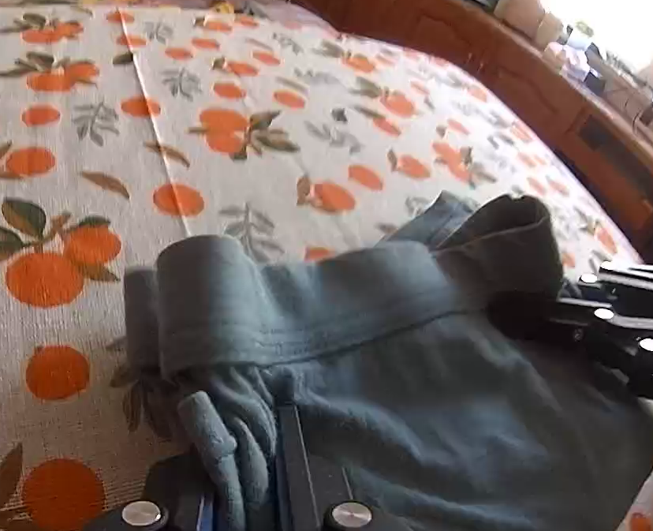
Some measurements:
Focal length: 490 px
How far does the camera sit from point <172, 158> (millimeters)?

208 mm

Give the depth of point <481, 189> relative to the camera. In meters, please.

0.319 m

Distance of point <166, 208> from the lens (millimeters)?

185 mm

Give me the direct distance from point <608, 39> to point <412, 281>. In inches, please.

75.1 in

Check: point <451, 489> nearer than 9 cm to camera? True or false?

false

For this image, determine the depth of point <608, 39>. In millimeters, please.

1484 mm

